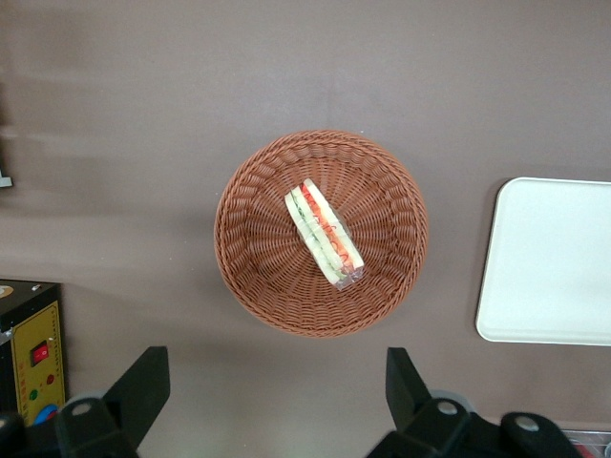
The basket has a depth from the camera of 56.4 cm.
The physical width of the basket comes out to 28.9 cm.
